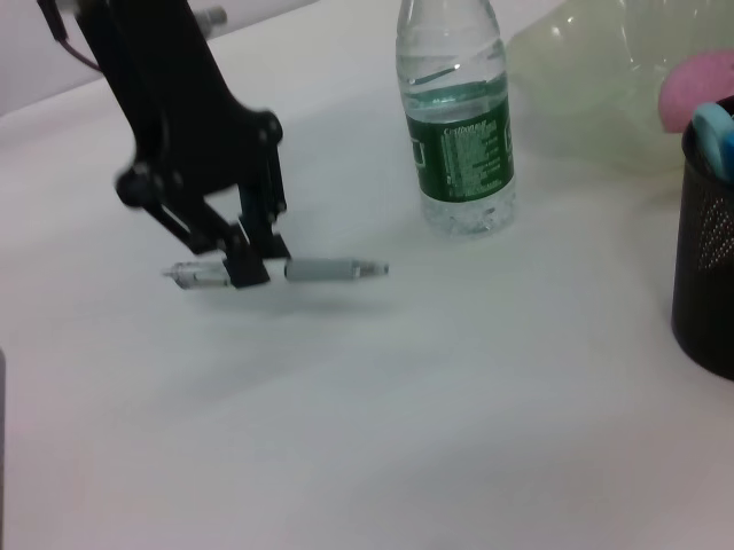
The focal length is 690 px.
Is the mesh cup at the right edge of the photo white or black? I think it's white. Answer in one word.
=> Black
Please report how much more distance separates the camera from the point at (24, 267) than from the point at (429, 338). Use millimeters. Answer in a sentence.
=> Depth difference is 141 mm.
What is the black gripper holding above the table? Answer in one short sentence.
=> A pen-like object is held in the black gripper.
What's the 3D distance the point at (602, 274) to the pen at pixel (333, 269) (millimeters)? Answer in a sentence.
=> They're about 149 mm apart.
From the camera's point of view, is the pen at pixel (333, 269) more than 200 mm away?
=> yes
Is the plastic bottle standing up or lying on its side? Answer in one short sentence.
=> The bottle is standing upright.
